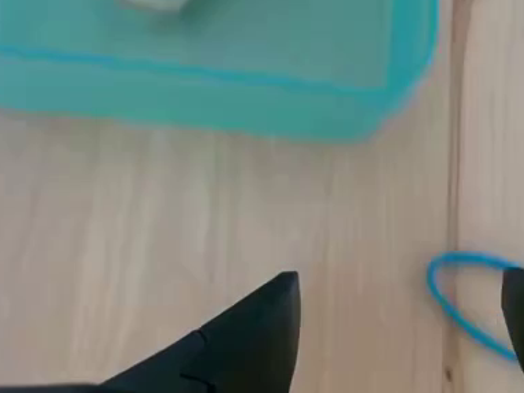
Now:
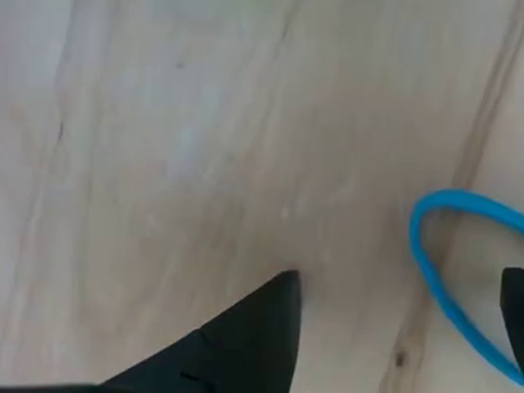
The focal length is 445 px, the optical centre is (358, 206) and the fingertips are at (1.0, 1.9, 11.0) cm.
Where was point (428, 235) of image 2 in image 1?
[441, 286]
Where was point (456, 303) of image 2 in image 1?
[472, 325]
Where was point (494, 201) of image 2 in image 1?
[476, 252]
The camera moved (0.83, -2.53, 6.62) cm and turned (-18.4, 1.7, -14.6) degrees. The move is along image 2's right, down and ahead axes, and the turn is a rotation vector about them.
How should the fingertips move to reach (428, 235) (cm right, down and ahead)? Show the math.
Same point in image 1: (441, 286)
Lens distortion: small
Corrected for the turn = (441, 286) rotated by (18.4, -1.7, 14.6) degrees = (422, 160)
Shift in y = 160 - 235 = -75 px
Pixels from centre = 160 - 206 = -46 px
Depth = (focal length * move down - pixels from centre * move ahead) / shift = (445 * (-2.53) - (-46) * 6.62) / (-75) = (-1125.85 - (-304.52)) / (-75) = -821.33 / (-75) = 11.0 cm
Right of the camera = (x - centre x) * depth / focal length = (428 - 358) * 11.0 / 445 = 1.7 cm
Down from the camera = (y - centre y) * depth / focal length = (235 - 206) * 11.0 / 445 = 0.7 cm
From the fingertips = (right, down, depth) - fingertips = (1.7, 0.7, 11.0) - (1.0, 1.9, 11.0) = (0.7, -1.2, 0.0) cm
Between the fingers? maybe
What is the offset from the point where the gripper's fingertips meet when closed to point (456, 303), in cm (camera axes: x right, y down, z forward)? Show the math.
Same point in image 1: (472, 325)
Lens distortion: small
Corrected for the turn = (472, 325) rotated by (18.4, -1.7, 14.6) degrees = (439, 202)
Shift in y = 202 - 303 = -101 px
Pixels from centre = 202 - 206 = -4 px
Depth = (focal length * move down - pixels from centre * move ahead) / shift = (445 * (-2.53) - (-4) * 6.62) / (-101) = (-1125.85 - (-26.48)) / (-101) = -1099.37 / (-101) = 10.9 cm
Right of the camera = (x - centre x) * depth / focal length = (456 - 358) * 10.9 / 445 = 2.4 cm
Down from the camera = (y - centre y) * depth / focal length = (303 - 206) * 10.9 / 445 = 2.4 cm
From the fingertips = (right, down, depth) - fingertips = (2.4, 2.4, 10.9) - (1.0, 1.9, 11.0) = (1.4, 0.5, -0.1) cm
Between the fingers? yes
